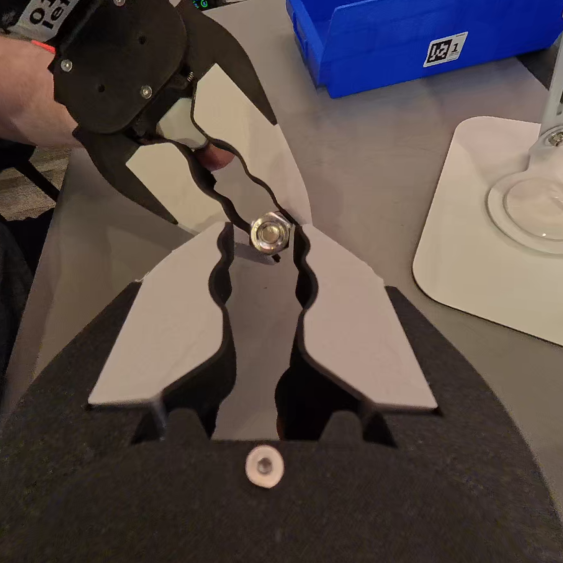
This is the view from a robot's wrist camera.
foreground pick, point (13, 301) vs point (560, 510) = point (560, 510)
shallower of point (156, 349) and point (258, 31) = point (156, 349)
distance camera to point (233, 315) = 26.9 cm
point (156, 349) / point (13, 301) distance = 32.8 cm
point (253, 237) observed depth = 12.9 cm
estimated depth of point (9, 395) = 25.7 cm
